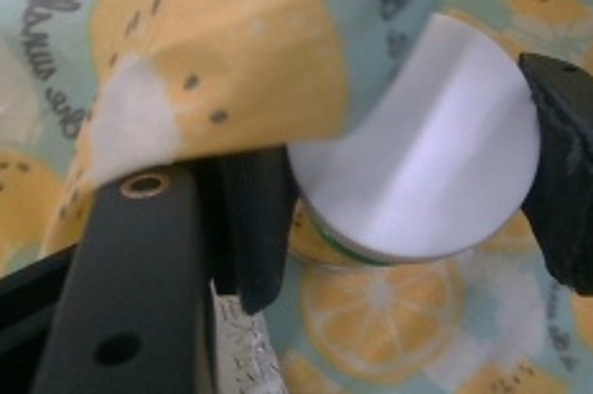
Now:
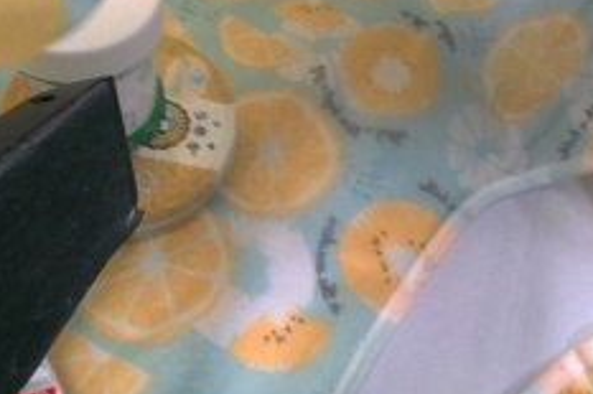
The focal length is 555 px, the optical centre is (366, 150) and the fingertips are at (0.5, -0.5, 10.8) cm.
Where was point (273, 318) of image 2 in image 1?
[501, 366]
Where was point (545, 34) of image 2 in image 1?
out of view
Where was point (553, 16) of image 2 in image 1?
out of view
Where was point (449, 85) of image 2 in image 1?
out of view
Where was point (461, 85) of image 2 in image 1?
out of view
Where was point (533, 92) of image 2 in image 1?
out of view
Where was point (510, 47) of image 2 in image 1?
out of view
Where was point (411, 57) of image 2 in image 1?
out of view
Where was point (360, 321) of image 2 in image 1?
out of view
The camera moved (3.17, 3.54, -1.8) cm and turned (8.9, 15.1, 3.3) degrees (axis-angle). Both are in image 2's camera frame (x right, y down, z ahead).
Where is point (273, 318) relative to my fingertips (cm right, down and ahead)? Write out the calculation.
Match in image 1: (501, 366)
Lens distortion: small
Without the rotation = (501, 366) rotated by (-8.9, -15.1, -3.3) degrees = (372, 459)
Disparity in y = 459 − 318 = 141 px
Pixels from centre = 459 − 150 = 309 px
Depth = (focal length × move down − pixels from centre × move ahead) / disparity = (555 × 3.54 − 309 × (-1.8)) / 141 = (1964.7 − (-556.2)) / 141 = 2520.9 / 141 = 17.9 cm
Right of the camera = (x − centre x) × depth / focal length = (273 − 366) × 17.9 / 555 = -3.0 cm
Down from the camera = (y − centre y) × depth / focal length = (318 − 150) × 17.9 / 555 = 5.4 cm
From the fingertips = (right, down, depth) − fingertips = (-3.0, 5.4, 17.9) − (0.5, -0.5, 10.8) = (-3.5, 5.9, 7.1) cm
Is that point where the fingertips would close? no
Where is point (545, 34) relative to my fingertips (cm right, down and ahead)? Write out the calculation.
Match in image 1: out of view, so can't triangulate
Depth by eye ≈ 22.7 cm
Right of the camera = (x − centre x) × depth / focal length = (545 − 366) × 22.7 / 555 = 7.3 cm
Down from the camera = (y − centre y) × depth / focal length = (34 − 150) × 22.7 / 555 = -4.7 cm
From the fingertips = (right, down, depth) − fingertips = (7.3, -4.7, 22.7) − (0.5, -0.5, 10.8) = (6.8, -4.2, 11.9) cm
Is that point where the fingertips would close? no
